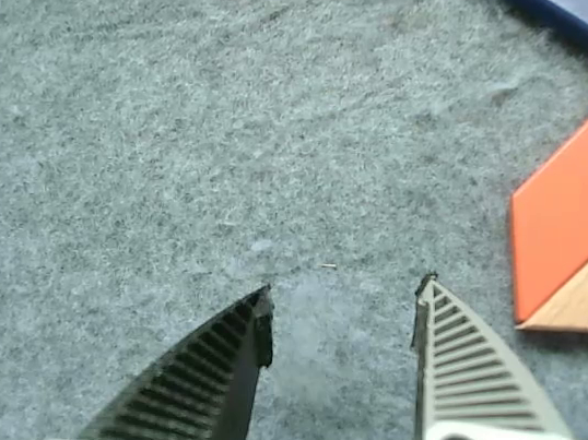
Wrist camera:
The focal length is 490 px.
Looking through the camera, the orange parallelogram at x=584, y=200 is about 13 centimeters away.
The camera is separated from the point at x=398, y=287 by 15 centimeters.
In camera coordinates, the point at x=112, y=66 has a depth of 19 centimeters.
